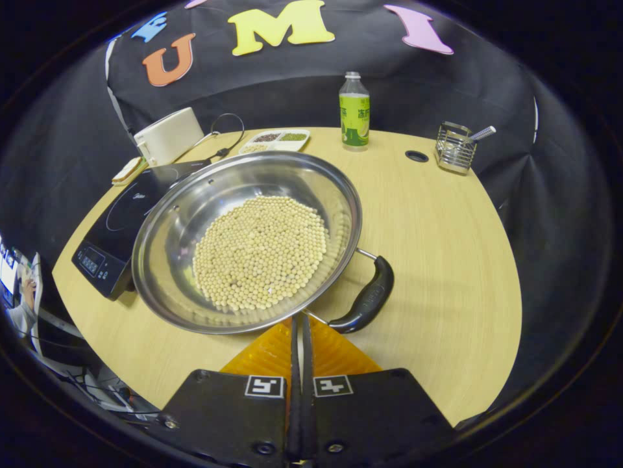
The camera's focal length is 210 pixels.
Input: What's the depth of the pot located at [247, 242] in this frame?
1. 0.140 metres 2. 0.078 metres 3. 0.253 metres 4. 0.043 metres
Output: 3
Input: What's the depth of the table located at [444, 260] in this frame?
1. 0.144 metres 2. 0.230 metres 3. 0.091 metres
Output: 2
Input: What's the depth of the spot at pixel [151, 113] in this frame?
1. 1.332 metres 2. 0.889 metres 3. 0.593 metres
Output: 3
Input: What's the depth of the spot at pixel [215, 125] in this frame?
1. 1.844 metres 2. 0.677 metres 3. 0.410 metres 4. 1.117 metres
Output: 2
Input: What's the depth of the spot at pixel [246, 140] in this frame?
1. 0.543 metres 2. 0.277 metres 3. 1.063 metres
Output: 1
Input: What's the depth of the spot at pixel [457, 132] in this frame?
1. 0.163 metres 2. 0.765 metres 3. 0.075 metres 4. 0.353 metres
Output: 4
